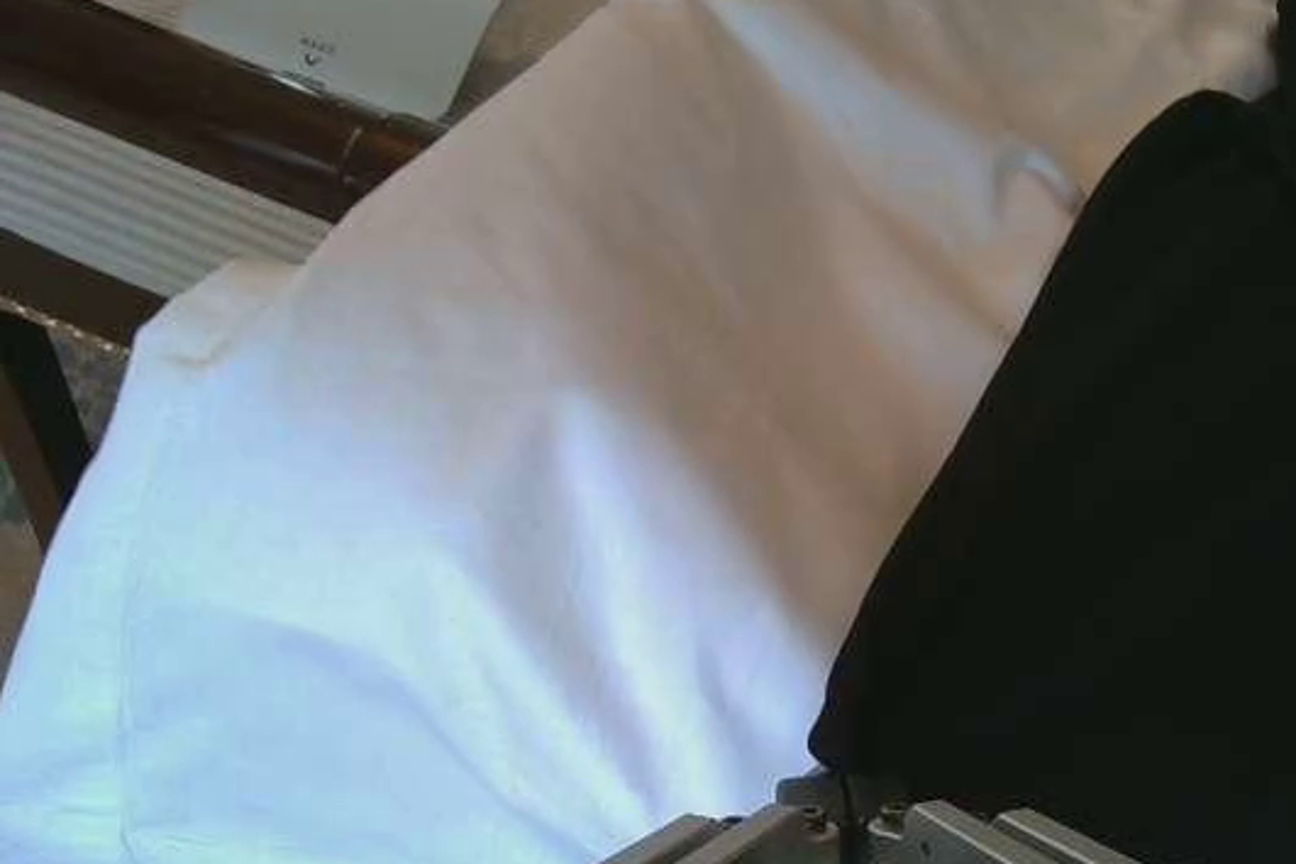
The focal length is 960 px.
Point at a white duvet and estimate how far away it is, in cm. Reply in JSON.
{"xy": [540, 513], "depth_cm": 23.6}
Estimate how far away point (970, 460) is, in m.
0.281
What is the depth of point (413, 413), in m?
0.237
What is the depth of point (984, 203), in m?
0.369
